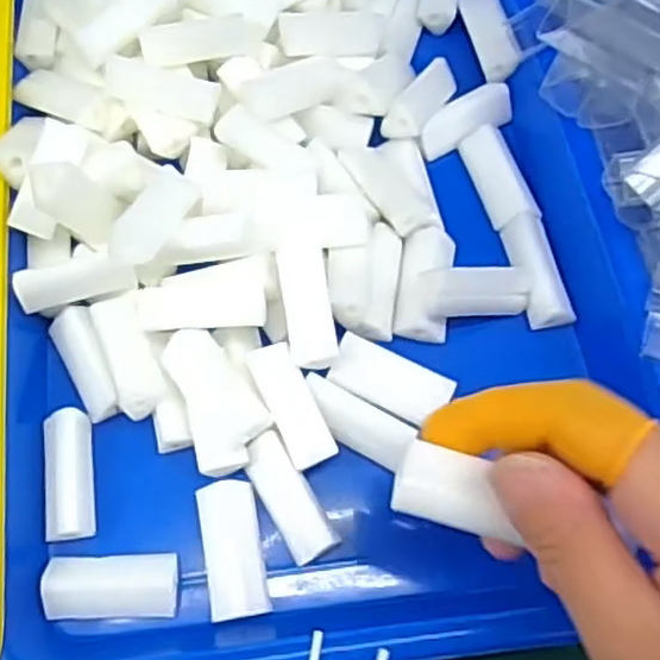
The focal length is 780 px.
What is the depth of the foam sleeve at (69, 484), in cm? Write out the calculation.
Opposite edges: (67, 406), (72, 541)
Physical size ≈ 4.9 cm
Size in the image = √((72 - 67)² + (541 - 406)²) = 135 px
Depth = focal length · physical size / size in the image = 780 · 4.9 / 135 = 28.3 cm
